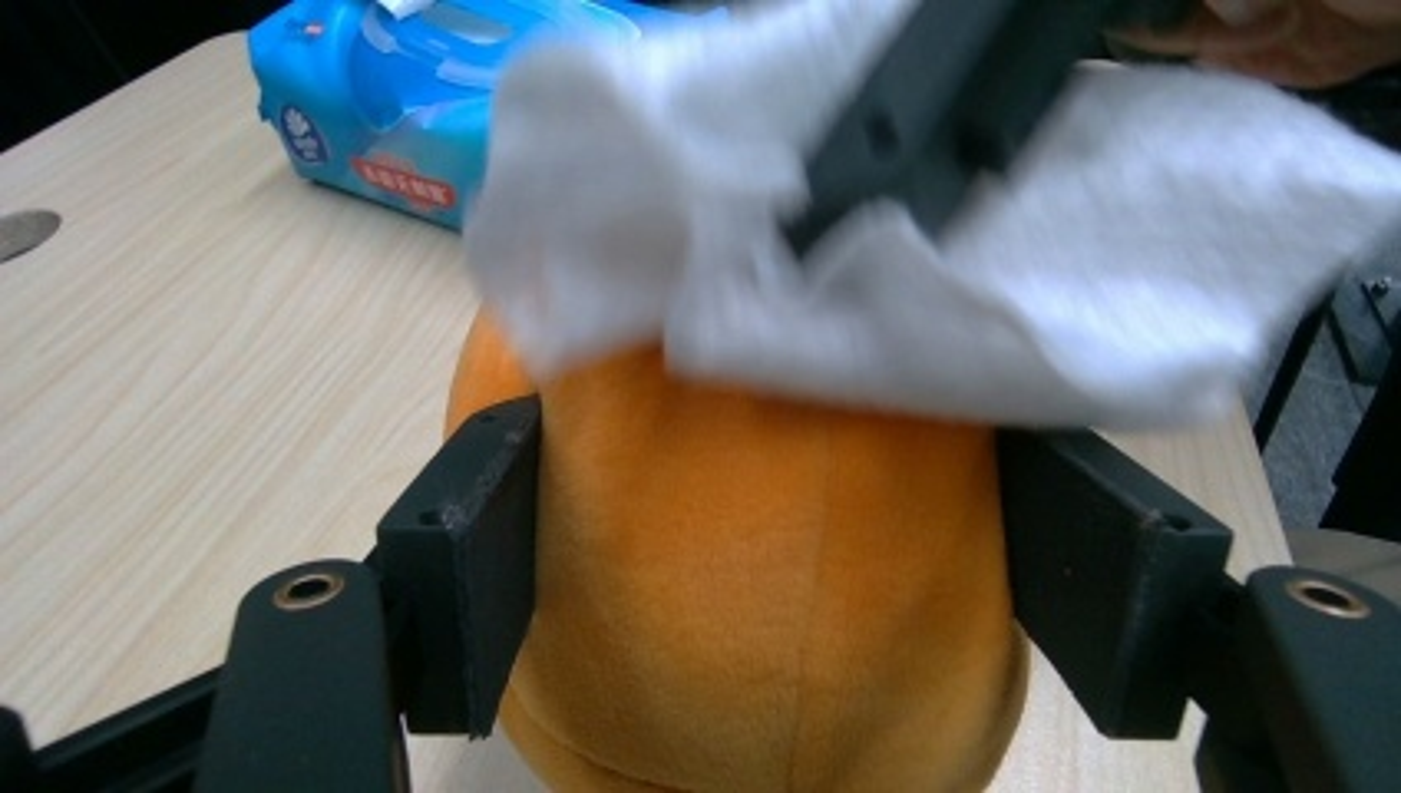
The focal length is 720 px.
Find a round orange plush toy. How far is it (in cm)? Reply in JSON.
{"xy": [774, 649], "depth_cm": 7.6}
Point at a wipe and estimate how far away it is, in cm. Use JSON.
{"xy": [1088, 308], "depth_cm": 7.5}
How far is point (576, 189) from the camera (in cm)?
7.1
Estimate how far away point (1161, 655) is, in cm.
6.6
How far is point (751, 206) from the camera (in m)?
0.07
